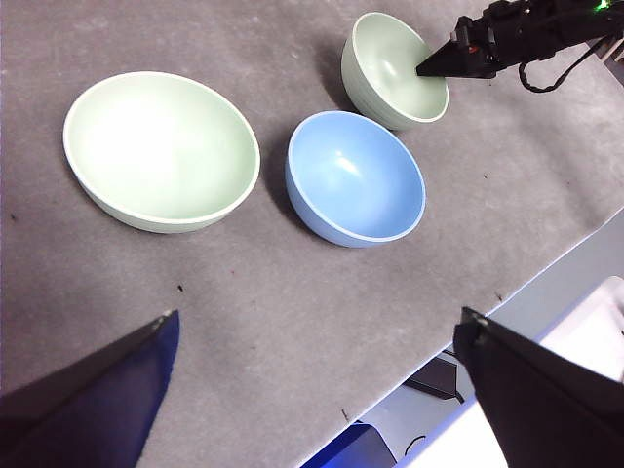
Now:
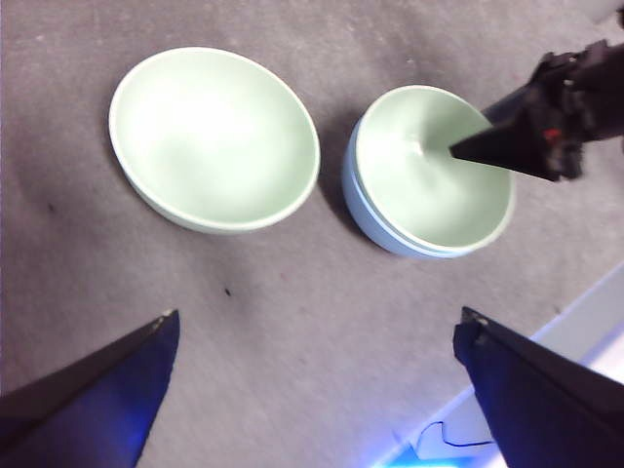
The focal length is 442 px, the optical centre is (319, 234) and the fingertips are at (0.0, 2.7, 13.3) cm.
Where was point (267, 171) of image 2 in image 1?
[215, 177]
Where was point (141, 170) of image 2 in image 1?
[96, 180]
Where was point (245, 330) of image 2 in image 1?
[197, 321]
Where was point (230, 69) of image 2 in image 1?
[174, 89]
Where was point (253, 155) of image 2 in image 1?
[201, 164]
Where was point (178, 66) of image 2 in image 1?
[126, 89]
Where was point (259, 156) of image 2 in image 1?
[207, 164]
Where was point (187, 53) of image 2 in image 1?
[133, 76]
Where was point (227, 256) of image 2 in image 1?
[180, 256]
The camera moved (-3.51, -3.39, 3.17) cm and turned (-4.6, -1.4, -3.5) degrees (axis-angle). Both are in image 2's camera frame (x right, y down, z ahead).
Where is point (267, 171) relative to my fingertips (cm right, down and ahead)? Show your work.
In image 1: (215, 177)
Lens distortion: small
Corrected for the turn = (215, 177) rotated by (4.6, 1.4, 3.5) degrees = (230, 135)
Parallax in x = 230 − 267 = -37 px
Pixels from centre = 230 − 319 = -89 px
Depth = (focal length × move right − pixels from centre × move ahead) / parallax = (442 × (-3.51) − (-89) × 3.17) / (-37) = (-1551.42 − (-282.13)) / (-37) = -1269.29 / (-37) = 34.3 cm
Right of the camera = (x − centre x) × depth / focal length = (267 − 319) × 34.3 / 442 = -4.0 cm
Down from the camera = (y − centre y) × depth / focal length = (171 − 234) × 34.3 / 442 = -4.9 cm
From the fingertips = (right, down, depth) − fingertips = (-4.0, -4.9, 34.3) − (0.0, 2.7, 13.3) = (-4.0, -7.6, 21.0) cm
Would the fingertips close on that exact spot? no
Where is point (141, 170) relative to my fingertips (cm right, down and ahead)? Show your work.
In image 1: (96, 180)
Lens distortion: small
Corrected for the turn = (96, 180) rotated by (4.6, 1.4, 3.5) degrees = (111, 131)
Parallax in y = 131 − 170 = -39 px
Pixels from centre = 131 − 234 = -103 px
Depth = (focal length × move down − pixels from centre × move ahead) / parallax = (442 × (-3.39) − (-103) × 3.17) / (-39) = (-1498.38 − (-326.51)) / (-39) = -1171.87 / (-39) = 30.0 cm
Right of the camera = (x − centre x) × depth / focal length = (141 − 319) × 30.0 / 442 = -12.1 cm
Down from the camera = (y − centre y) × depth / focal length = (170 − 234) × 30.0 / 442 = -4.3 cm
From the fingertips = (right, down, depth) − fingertips = (-12.1, -4.3, 30.0) − (0.0, 2.7, 13.3) = (-12.1, -7.0, 16.7) cm
Would the fingertips close on that exact spot? no
